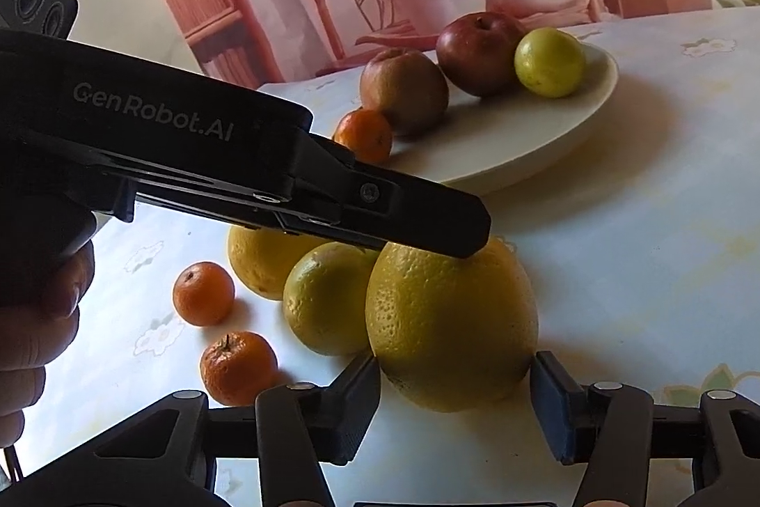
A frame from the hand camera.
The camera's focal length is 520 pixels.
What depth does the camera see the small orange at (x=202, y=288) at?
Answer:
About 260 millimeters
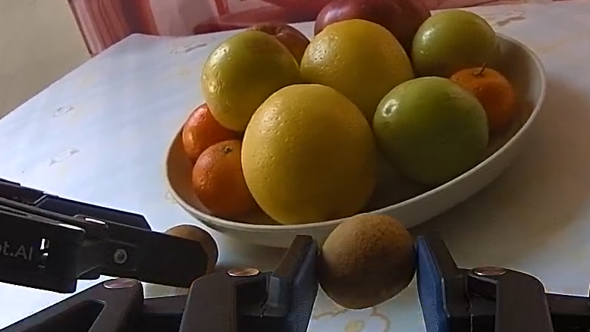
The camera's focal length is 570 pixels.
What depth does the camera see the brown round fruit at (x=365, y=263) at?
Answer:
About 131 millimeters
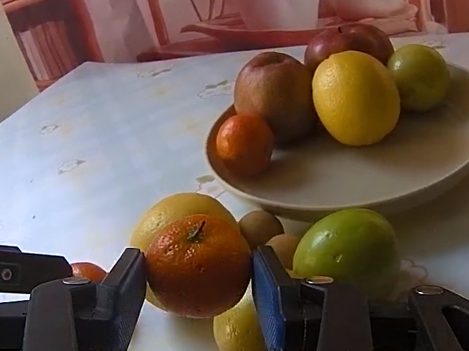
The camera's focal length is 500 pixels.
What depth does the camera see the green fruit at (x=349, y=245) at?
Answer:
About 194 millimeters
